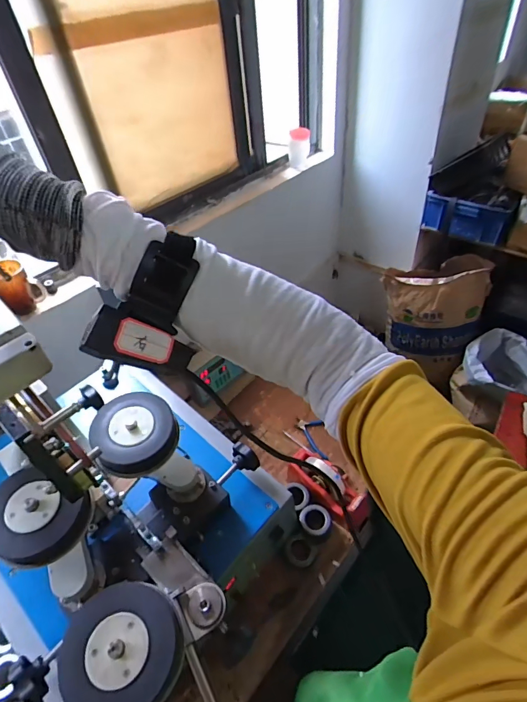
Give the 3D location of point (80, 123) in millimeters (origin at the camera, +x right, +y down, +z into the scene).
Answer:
(-454, -562, 972)

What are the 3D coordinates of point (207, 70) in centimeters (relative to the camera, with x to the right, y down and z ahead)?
(-15.9, -79.1, 110.8)

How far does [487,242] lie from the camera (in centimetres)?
133.0

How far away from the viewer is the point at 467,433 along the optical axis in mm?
240

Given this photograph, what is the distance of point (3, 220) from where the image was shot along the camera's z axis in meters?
0.232

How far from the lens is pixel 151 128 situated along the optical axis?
3.633ft

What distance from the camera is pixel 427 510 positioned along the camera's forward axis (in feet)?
0.720

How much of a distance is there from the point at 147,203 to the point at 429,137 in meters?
0.953

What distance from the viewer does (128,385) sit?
95.6cm

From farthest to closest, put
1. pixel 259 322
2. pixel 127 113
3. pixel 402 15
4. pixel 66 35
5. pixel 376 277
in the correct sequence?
pixel 376 277 > pixel 402 15 > pixel 127 113 > pixel 66 35 > pixel 259 322

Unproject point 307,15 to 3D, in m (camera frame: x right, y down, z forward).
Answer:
(0.150, -1.140, 1.333)

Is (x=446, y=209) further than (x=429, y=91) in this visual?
Yes

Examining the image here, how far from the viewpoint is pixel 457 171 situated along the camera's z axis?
1.317 m

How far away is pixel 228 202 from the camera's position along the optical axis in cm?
134.4

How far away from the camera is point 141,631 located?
463 mm

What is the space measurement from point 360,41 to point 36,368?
157.9 centimetres

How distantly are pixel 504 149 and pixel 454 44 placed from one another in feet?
1.323

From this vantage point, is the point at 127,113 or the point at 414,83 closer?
the point at 127,113

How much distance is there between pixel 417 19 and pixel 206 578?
162.3cm

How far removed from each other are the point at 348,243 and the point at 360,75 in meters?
0.649

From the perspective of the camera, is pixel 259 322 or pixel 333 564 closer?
pixel 259 322

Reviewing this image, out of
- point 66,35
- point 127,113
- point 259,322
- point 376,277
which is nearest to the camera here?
point 259,322

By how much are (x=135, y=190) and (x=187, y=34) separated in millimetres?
417
